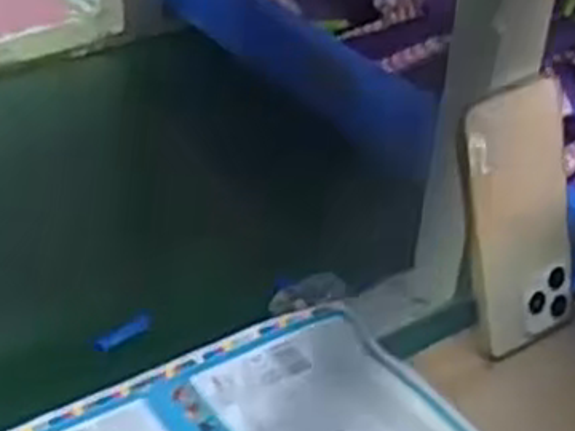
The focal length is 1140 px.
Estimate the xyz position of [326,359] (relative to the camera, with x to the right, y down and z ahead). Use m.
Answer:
(0.024, 0.089, 0.697)

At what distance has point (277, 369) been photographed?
2.259 ft

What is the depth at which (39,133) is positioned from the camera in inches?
39.93

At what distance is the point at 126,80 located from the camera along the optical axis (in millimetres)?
1023

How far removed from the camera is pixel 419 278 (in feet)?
2.50

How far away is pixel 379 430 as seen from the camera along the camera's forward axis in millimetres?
657

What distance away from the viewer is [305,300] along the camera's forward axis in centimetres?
74.7

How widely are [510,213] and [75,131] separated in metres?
0.47

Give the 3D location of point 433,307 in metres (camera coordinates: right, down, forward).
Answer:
(0.094, 0.059, 0.728)

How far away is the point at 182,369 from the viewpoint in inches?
26.97

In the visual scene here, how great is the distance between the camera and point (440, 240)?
2.493 ft

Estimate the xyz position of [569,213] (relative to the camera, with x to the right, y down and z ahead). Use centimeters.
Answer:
(18.0, -0.2, 72.1)

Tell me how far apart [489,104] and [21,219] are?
504 mm

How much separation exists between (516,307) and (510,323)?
1.1cm

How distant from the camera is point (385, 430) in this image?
2.155ft

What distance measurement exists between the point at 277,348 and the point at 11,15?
0.51 m
